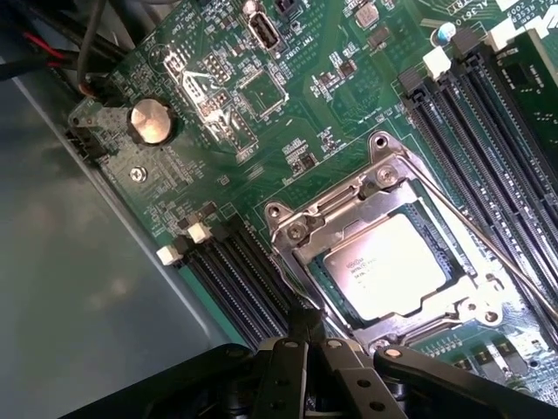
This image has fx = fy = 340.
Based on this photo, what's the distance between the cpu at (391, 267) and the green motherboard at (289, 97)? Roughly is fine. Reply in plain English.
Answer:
Taking depth into account, the cpu at (391, 267) and the green motherboard at (289, 97) are 9 centimeters apart.
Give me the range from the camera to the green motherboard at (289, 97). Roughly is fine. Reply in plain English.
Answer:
The green motherboard at (289, 97) sits 15 centimeters from the camera.
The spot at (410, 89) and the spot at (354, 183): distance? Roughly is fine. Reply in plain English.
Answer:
The vector from the spot at (410, 89) to the spot at (354, 183) has a length of 4 centimeters.
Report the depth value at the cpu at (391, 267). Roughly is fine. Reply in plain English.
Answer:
The photo places the cpu at (391, 267) at a depth of 15 centimeters.
